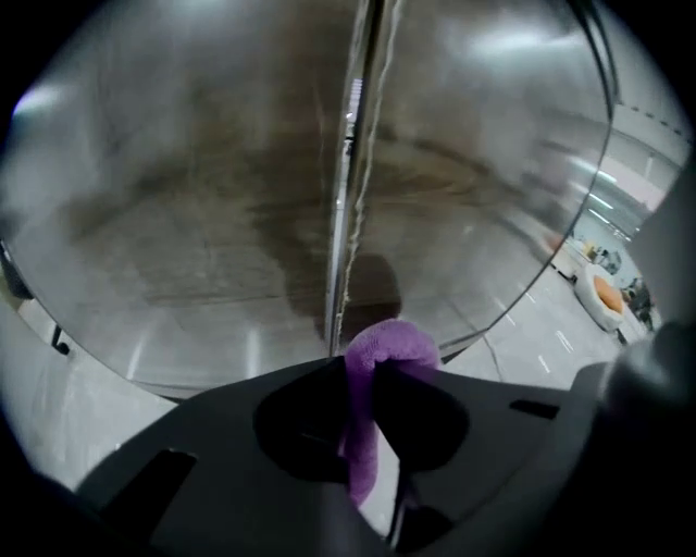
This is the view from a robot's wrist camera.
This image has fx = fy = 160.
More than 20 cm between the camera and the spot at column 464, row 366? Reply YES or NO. YES
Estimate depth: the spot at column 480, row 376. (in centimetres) 42.3 cm
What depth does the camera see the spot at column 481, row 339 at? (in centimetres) 53.2 cm
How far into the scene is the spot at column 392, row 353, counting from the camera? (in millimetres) 89 mm
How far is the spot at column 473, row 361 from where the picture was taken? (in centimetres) 46.3 cm
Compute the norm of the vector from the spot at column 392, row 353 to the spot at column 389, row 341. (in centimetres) 0.7 cm
